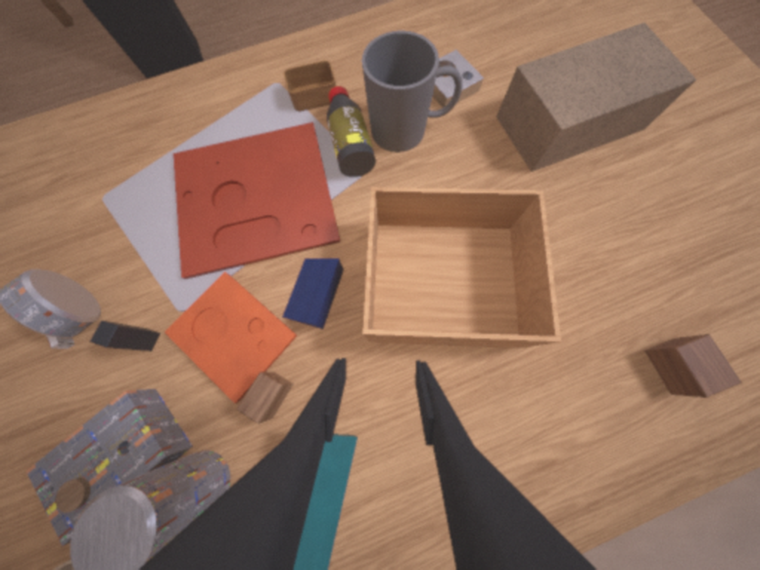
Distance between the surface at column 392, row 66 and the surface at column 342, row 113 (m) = 0.094
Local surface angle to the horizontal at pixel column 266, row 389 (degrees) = 1
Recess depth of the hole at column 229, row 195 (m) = 0.008
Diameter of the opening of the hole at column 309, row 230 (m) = 0.022
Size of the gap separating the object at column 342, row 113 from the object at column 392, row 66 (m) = 0.007
